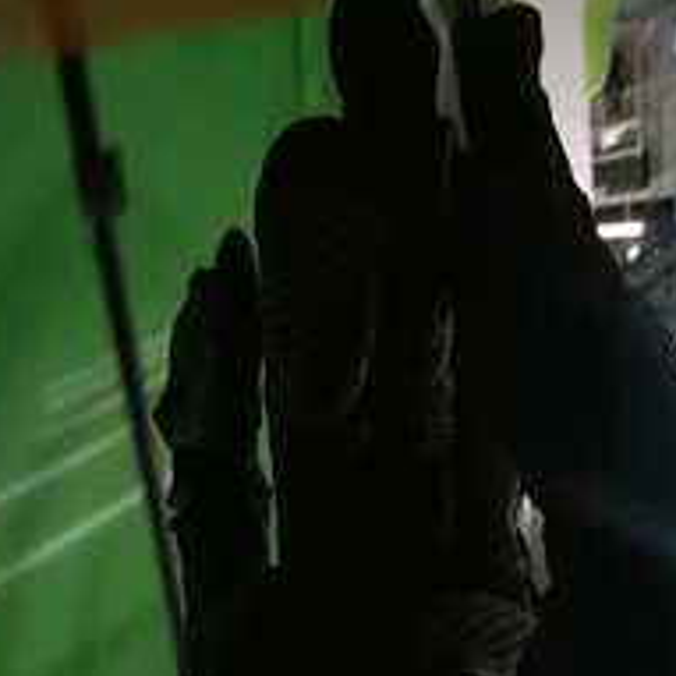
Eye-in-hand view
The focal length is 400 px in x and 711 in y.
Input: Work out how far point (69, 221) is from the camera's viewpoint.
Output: 1093 millimeters
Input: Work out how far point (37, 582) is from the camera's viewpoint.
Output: 1104 millimeters
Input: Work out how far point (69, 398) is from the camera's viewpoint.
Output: 1121 millimeters
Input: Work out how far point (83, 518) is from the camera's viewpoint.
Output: 1150 millimeters
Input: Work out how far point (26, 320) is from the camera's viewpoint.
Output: 1065 millimeters
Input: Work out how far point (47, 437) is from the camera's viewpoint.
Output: 1102 millimeters
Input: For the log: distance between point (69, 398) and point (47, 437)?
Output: 76 millimeters
